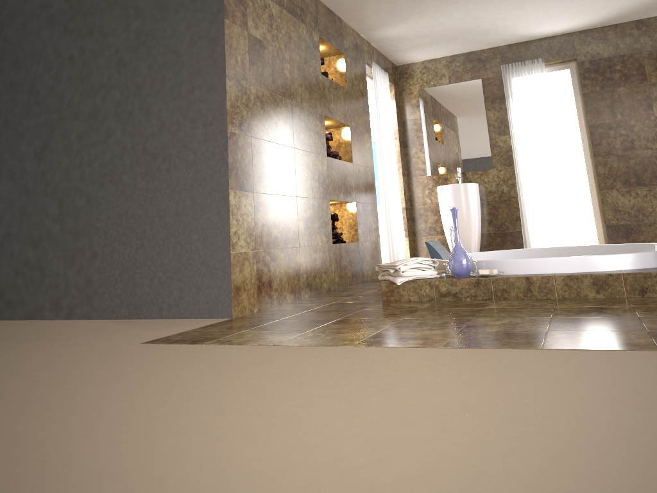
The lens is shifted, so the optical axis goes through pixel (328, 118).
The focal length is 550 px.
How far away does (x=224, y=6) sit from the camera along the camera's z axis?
3.50m

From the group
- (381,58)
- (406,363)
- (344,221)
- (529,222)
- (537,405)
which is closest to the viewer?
(537,405)

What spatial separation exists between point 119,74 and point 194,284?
1.51 metres

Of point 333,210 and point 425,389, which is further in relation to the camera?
point 333,210

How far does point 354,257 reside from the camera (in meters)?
4.84

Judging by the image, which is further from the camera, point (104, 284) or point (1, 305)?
point (1, 305)

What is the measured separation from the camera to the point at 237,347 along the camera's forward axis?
220 cm

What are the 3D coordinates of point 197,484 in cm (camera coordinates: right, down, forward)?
(-22, 62, 94)

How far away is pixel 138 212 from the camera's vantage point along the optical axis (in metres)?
3.49

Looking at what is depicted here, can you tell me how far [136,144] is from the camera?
359 cm

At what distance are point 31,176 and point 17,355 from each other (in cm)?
187

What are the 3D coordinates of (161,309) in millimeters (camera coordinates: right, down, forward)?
(-993, 1133, 3295)

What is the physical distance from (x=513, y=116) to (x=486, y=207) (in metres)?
1.08

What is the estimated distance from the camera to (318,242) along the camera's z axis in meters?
4.23

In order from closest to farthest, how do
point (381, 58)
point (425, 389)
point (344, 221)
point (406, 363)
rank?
point (425, 389) < point (406, 363) < point (344, 221) < point (381, 58)

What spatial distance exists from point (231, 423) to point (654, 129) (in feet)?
19.0

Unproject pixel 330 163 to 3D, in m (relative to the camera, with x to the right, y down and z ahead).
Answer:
(0.02, 0.37, 4.67)

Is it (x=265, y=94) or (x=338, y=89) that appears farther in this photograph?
(x=338, y=89)

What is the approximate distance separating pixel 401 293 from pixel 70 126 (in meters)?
2.51

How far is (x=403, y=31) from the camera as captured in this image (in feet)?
19.3

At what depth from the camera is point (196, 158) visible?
11.1 feet

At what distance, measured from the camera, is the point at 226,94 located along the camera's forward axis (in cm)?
337

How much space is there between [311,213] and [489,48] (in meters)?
3.52
